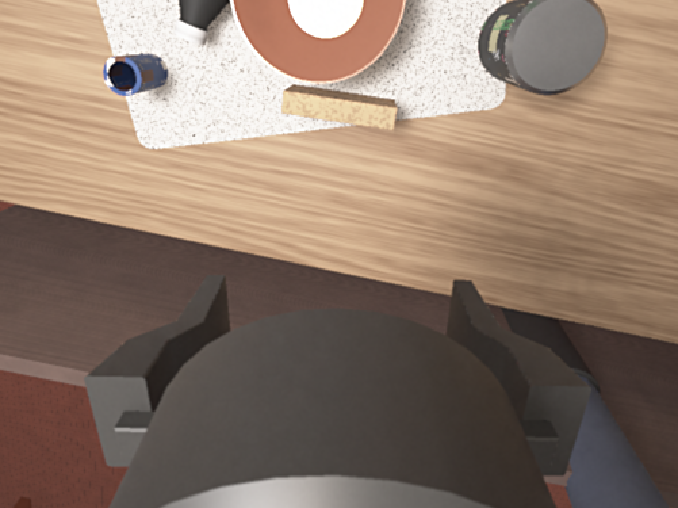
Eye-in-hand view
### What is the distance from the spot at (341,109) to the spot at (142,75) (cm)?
Around 18.6 cm.

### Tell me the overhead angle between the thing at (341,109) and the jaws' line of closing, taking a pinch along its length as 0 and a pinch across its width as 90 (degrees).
Around 7 degrees.

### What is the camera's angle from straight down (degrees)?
Around 27 degrees.

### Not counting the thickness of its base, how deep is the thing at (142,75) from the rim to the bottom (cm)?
Around 5.4 cm.

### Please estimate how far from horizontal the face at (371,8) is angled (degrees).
Around 60 degrees.

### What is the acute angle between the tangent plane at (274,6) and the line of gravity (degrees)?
Around 30 degrees.

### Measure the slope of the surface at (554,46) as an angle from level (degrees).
Around 0 degrees.

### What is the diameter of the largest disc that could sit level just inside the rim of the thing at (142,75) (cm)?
Around 2.7 cm.

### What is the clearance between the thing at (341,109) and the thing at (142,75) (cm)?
Around 13.0 cm.

